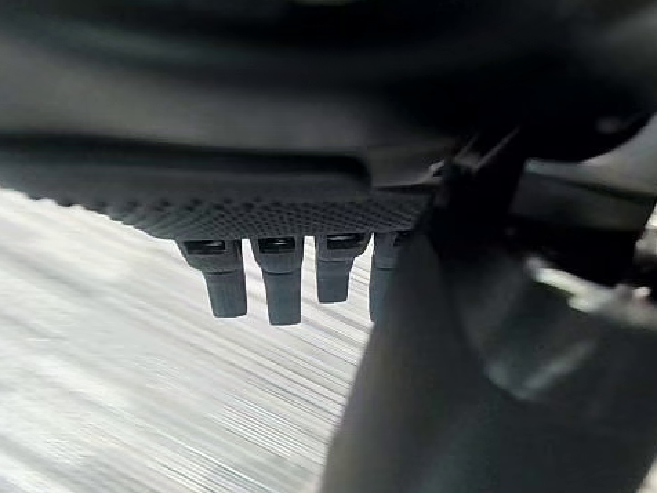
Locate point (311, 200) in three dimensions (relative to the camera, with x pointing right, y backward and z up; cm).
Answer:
(-0.3, -7.5, 0.8)

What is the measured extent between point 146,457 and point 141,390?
0.065 meters

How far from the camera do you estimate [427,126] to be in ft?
0.186

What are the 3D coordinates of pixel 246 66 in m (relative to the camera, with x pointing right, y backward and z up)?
(-0.010, -0.050, 0.021)

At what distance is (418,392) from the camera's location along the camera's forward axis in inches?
2.55

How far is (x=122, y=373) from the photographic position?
413 mm

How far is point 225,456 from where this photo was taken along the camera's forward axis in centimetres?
38.4

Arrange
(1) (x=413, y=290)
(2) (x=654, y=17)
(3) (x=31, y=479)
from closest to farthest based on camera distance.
(2) (x=654, y=17) < (1) (x=413, y=290) < (3) (x=31, y=479)

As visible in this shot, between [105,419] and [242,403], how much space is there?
0.416 ft

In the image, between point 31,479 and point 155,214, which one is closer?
point 155,214

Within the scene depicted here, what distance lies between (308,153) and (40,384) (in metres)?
0.451

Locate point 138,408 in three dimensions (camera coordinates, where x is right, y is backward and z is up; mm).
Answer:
(-185, -396, -157)

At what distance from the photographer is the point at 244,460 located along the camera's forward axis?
38.3 cm

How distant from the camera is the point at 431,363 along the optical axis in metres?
0.063

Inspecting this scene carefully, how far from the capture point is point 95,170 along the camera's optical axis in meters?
0.062

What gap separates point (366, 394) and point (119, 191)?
0.179ft

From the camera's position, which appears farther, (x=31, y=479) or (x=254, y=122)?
(x=31, y=479)

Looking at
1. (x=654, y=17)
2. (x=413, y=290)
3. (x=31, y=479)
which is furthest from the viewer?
(x=31, y=479)

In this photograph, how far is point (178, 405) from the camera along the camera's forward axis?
40.5 centimetres

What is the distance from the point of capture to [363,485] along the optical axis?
0.074 meters

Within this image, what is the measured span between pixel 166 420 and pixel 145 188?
15.51 inches

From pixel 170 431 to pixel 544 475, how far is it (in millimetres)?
406

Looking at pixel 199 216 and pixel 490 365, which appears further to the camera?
pixel 199 216
